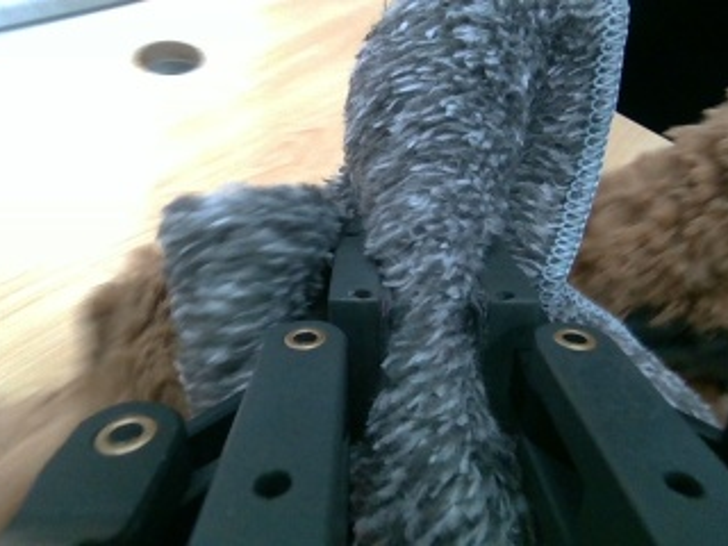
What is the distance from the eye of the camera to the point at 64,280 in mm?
246

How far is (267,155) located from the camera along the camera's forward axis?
0.32 m

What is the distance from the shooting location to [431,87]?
98mm

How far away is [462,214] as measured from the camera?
0.09 metres

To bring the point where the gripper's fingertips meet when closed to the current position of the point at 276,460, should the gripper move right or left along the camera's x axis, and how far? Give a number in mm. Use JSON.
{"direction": "left", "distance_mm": 19}

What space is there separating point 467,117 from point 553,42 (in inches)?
1.41

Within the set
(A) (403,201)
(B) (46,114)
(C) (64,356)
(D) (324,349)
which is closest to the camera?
(D) (324,349)

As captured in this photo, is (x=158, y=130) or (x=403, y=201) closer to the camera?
(x=403, y=201)

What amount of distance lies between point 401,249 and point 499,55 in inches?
1.75

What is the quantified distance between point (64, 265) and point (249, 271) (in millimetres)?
198

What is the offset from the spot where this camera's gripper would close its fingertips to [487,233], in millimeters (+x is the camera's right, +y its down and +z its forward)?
(16, -3, -10)

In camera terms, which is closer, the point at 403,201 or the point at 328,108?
the point at 403,201

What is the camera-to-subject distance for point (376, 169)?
10.1cm

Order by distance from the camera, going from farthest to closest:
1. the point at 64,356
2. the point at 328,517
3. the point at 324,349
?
the point at 64,356 > the point at 324,349 > the point at 328,517

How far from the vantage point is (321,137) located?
34.2 cm

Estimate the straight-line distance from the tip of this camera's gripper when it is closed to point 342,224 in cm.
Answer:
1.6

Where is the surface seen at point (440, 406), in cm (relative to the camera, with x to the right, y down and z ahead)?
(1.2, 2.1, 7.9)

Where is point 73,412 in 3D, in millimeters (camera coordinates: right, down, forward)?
(-120, 58, 208)

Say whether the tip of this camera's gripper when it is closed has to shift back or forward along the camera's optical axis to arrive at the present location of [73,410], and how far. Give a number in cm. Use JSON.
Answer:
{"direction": "forward", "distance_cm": 10.1}

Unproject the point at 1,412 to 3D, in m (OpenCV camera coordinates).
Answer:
(-0.147, 0.057, 0.204)

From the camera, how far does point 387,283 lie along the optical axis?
91 millimetres

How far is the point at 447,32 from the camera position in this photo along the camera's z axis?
9.9cm

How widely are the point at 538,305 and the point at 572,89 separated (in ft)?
0.20

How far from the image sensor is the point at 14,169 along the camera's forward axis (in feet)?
0.94

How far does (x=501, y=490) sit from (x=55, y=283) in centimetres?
24.3

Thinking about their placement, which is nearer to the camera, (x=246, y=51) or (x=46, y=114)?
(x=46, y=114)

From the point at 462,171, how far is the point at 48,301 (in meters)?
0.22
